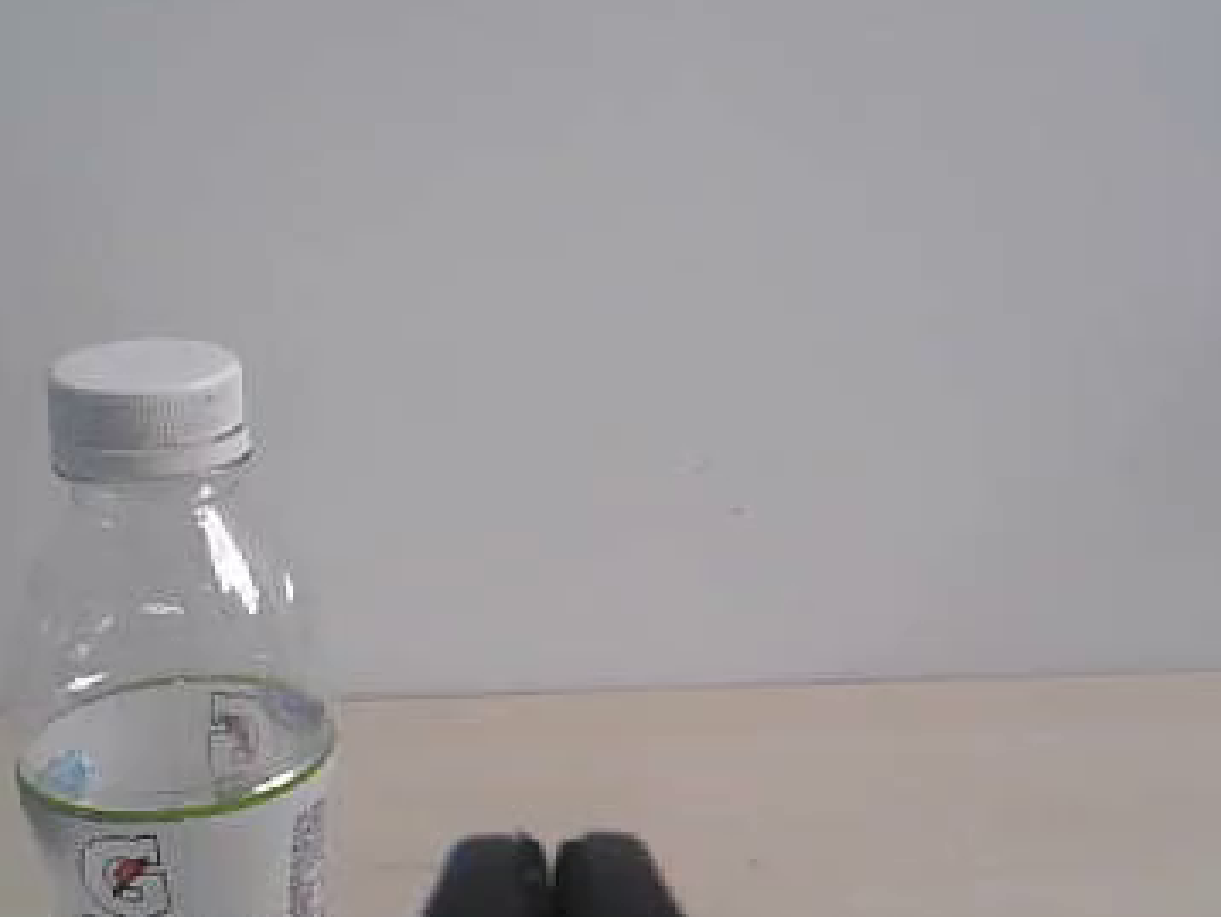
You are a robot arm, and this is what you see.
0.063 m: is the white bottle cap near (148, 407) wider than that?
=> No.
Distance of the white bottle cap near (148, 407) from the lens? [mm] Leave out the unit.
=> 342
